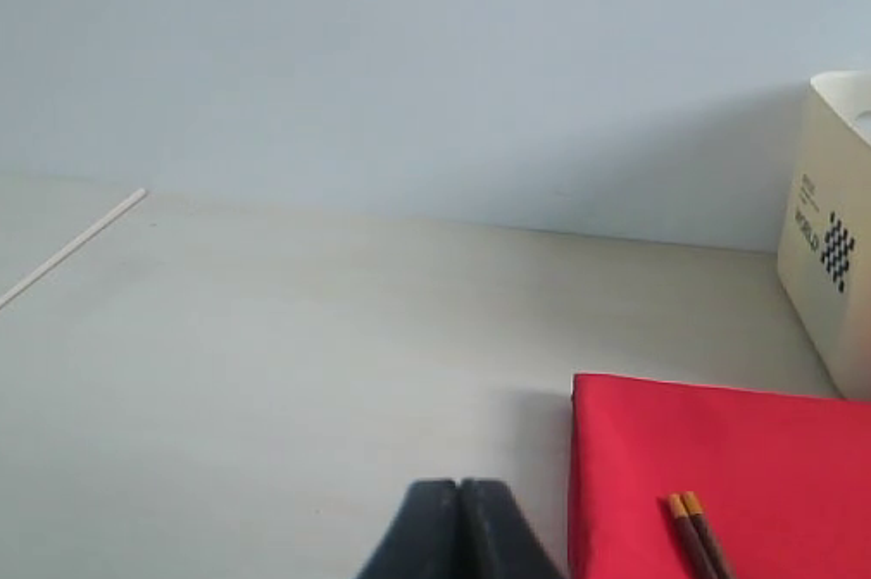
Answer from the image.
[request] Identify whether the red cloth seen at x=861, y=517 is left or right of the gripper in the image. Use a full sentence.
[reply] In the photo, the red cloth is found to the right of the gripper.
[request] How far does the hand have to reach forward to get level with the red cloth in mm? A rough figure will do. Use a full sentence.
[reply] The axial distance from the jaws to the red cloth is 239 mm.
